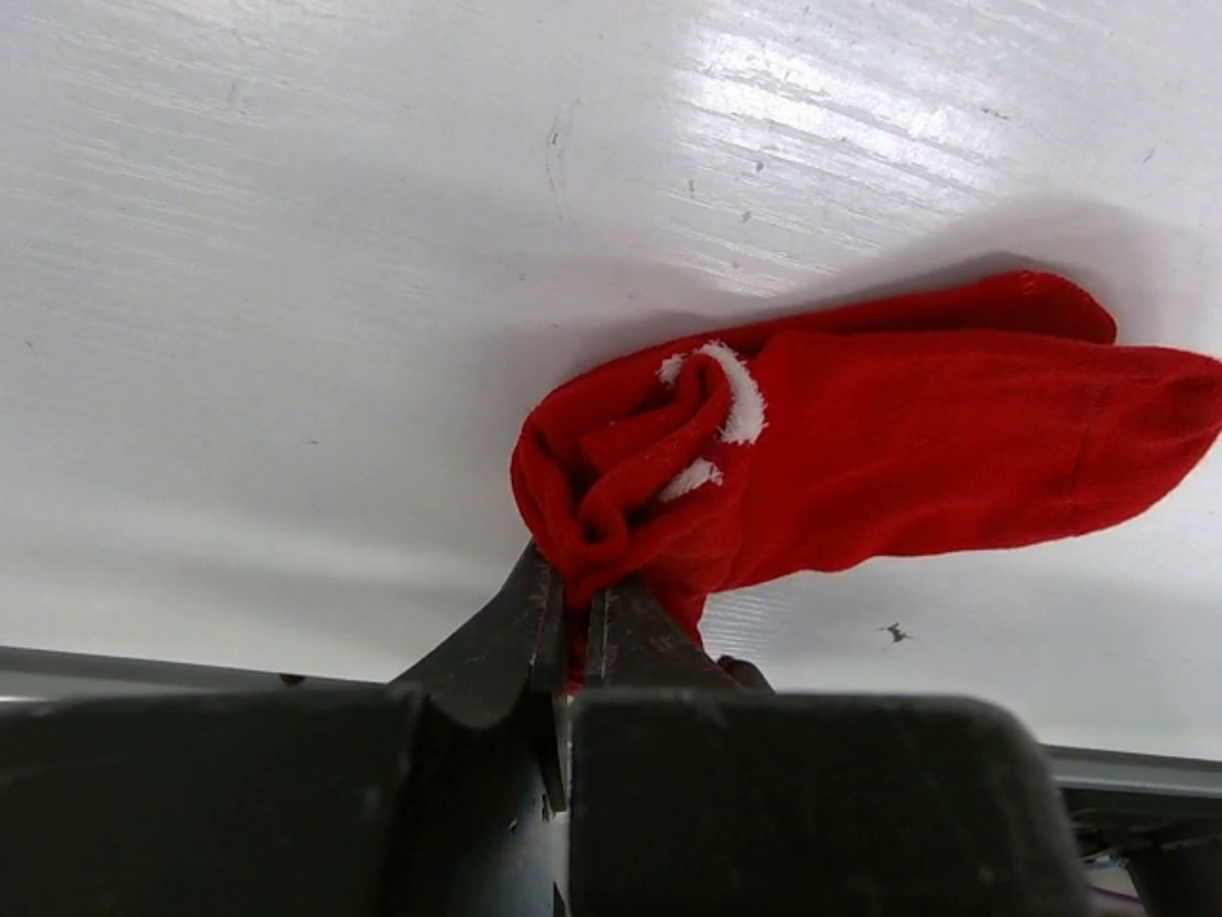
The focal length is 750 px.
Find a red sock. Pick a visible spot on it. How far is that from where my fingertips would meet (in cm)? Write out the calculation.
Where the fingertips would meet: pixel (586, 551), depth ≈ 14.9 cm
Red sock: pixel (969, 419), depth ≈ 14.1 cm
Forward = object depth - fingertip depth = 14.1 - 14.9 = -0.8 cm
Right of the fingertips ≈ 7.3 cm
Down from the fingertips ≈ -2.6 cm
Straight-line distance = √(forward² + right² + down²) = √((-0.8)² + 7.3² + (-2.6)²) = 7.8 cm
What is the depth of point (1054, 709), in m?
0.283
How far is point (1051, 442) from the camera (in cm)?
14.4
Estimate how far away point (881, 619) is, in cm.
22.1
